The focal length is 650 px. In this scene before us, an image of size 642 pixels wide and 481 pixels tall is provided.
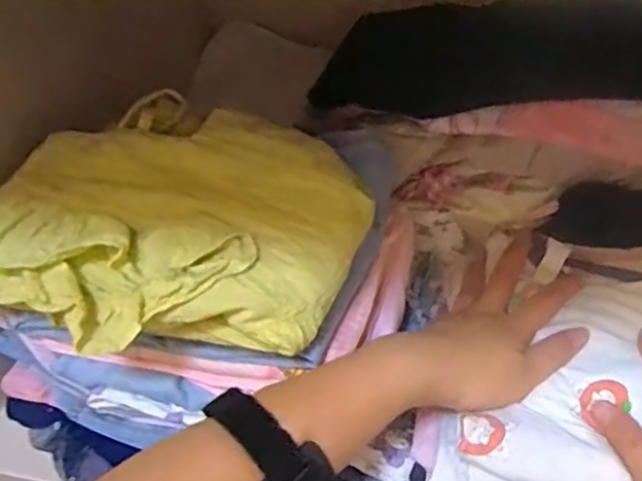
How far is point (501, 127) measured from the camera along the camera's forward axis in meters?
0.472

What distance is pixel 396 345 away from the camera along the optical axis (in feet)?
1.145

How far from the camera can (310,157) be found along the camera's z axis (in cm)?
42.8

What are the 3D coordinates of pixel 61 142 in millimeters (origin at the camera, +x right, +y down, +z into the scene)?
(-177, -68, 492)

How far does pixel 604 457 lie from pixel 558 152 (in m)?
0.233

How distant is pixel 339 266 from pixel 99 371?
0.595 feet

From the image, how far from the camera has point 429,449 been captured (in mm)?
393

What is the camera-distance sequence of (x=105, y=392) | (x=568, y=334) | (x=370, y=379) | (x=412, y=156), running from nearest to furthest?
(x=370, y=379) → (x=568, y=334) → (x=105, y=392) → (x=412, y=156)

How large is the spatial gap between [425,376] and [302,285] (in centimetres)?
8.5

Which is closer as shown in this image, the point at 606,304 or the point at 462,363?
the point at 462,363

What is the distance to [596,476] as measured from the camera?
0.336 meters

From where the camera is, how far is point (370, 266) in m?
0.438

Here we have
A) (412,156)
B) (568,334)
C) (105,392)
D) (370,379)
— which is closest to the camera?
(370,379)

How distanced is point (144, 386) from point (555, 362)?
26.4 cm

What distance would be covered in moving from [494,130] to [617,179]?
105mm

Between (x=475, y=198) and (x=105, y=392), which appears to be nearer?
(x=105, y=392)

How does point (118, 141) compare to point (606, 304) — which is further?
point (118, 141)

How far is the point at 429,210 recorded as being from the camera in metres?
0.518

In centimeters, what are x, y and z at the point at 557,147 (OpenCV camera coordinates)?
(17.7, -7.0, 47.3)

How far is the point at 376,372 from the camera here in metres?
0.337

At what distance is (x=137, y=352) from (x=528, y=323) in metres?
0.254

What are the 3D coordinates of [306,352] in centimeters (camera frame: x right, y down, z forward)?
(-0.7, 6.3, 37.1)

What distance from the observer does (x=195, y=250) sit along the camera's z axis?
0.390m
